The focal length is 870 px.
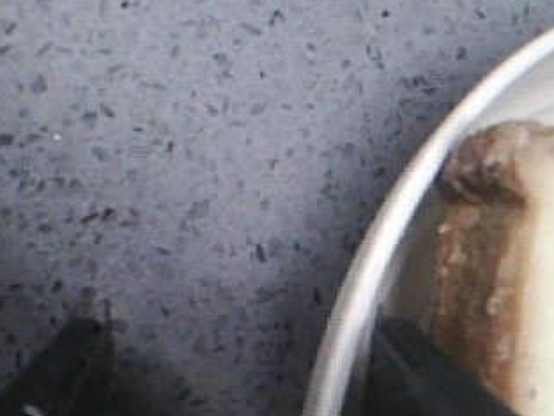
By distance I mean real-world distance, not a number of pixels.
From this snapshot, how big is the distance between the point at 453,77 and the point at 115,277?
79mm

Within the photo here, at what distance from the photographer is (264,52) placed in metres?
0.149

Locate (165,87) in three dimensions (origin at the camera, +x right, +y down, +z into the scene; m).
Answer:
(-0.018, -0.019, 0.139)

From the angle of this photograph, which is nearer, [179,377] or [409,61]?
[179,377]

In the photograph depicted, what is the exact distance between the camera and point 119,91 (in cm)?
13.5

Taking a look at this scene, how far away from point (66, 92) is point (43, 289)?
30mm

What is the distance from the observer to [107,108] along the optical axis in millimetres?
133

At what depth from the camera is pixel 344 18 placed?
15.8cm

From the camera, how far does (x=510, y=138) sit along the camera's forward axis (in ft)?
0.396

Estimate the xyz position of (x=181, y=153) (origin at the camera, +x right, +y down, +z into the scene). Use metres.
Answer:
(-0.015, -0.009, 0.139)

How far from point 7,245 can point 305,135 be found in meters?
0.054

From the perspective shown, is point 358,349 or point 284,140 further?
point 284,140

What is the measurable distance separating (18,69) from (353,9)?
0.208 ft

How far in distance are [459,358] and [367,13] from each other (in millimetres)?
70

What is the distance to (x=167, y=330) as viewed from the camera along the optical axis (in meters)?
0.134

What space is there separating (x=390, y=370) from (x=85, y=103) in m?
0.061

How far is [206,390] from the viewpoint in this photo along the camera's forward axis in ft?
0.447

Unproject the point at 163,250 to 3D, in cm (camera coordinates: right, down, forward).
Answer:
(-1.8, 0.7, 13.5)

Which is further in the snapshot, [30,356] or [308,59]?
[308,59]

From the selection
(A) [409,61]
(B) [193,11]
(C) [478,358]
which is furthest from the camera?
(A) [409,61]

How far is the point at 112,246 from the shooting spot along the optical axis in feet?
0.430

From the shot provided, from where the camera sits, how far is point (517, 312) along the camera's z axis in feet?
0.380

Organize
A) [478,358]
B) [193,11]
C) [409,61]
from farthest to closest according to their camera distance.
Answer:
[409,61]
[193,11]
[478,358]
